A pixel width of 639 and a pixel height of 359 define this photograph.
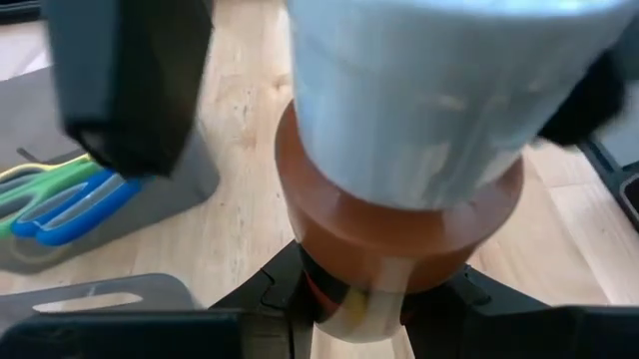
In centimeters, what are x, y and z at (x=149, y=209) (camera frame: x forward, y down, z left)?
(25.0, 2.0, 13.5)

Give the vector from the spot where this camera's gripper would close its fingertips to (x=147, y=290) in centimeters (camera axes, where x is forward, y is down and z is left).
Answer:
(5.3, 3.5, 9.9)

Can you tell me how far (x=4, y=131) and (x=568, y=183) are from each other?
1.567 ft

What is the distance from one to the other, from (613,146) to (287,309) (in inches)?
12.88

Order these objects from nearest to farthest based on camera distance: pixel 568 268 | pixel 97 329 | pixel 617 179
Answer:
pixel 97 329 → pixel 568 268 → pixel 617 179

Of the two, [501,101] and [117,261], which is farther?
[117,261]

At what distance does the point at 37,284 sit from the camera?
0.249 m

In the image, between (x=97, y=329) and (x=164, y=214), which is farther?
(x=164, y=214)

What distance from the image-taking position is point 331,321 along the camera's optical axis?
0.084 m

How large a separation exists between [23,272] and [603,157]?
1.546 ft

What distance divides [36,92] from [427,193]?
35.7 cm

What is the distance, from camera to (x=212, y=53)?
1.315 feet

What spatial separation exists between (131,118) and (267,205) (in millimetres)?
230

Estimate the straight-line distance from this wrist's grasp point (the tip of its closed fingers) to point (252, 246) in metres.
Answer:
0.157

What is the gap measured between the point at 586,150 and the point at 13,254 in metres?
0.448

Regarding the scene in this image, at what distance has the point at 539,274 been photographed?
21.6cm

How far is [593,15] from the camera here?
31 mm

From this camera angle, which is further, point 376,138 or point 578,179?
point 578,179

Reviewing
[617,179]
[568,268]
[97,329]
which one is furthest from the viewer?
[617,179]

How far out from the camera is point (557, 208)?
24.0cm

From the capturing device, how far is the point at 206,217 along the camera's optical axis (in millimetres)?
267

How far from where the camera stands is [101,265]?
0.251 metres

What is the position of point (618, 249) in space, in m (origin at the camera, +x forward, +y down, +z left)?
(0.219, 0.045, -0.203)

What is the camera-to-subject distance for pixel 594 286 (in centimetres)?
20.8

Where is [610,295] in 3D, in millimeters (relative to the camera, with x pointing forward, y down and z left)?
(204, 72, -184)

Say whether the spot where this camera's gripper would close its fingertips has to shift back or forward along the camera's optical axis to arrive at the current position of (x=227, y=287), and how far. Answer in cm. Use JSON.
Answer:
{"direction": "forward", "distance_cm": 12.4}

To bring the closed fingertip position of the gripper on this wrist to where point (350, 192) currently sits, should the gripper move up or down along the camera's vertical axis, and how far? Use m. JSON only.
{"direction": "up", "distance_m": 0.018}
